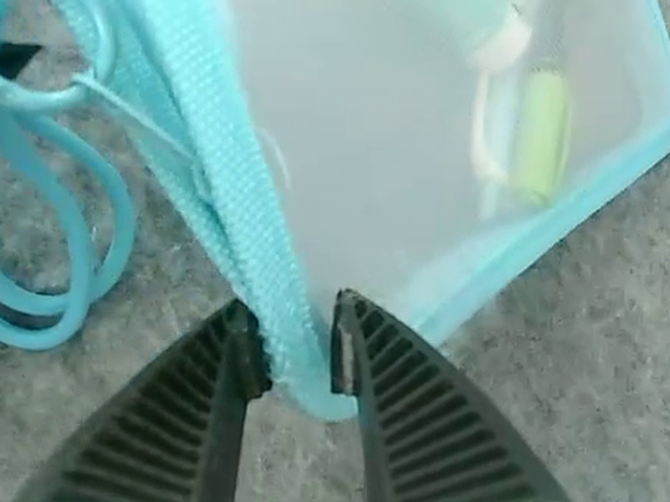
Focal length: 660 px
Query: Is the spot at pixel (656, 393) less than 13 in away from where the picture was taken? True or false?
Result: True
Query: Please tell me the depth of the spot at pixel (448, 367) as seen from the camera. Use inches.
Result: Around 4.3 in
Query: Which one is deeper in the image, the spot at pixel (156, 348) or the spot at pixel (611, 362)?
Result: The spot at pixel (611, 362)
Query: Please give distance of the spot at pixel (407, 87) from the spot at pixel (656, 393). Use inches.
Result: Around 5.5 in
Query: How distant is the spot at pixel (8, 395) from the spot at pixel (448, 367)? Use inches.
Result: Around 5.4 in
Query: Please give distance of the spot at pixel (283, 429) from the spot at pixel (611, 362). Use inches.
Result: Around 4.6 in
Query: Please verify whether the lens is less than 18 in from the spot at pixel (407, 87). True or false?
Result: True
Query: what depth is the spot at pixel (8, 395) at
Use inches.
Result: Around 7.5 in
